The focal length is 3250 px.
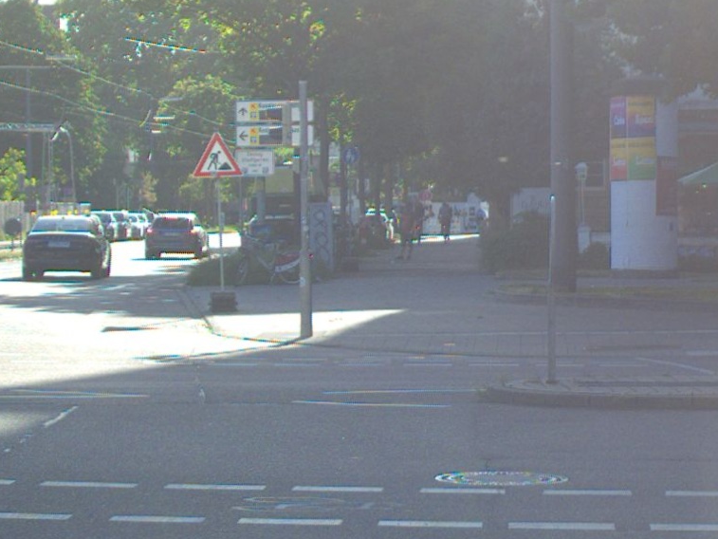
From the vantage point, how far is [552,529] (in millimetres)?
16471

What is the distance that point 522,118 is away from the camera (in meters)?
72.6

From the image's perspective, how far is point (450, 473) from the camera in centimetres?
1940

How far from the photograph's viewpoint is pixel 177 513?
1680 cm

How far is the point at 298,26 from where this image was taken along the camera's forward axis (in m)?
76.8

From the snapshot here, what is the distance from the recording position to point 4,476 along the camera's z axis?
18.8 m

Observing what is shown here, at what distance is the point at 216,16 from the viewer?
79.5 meters

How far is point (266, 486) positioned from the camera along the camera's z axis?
18.5 metres
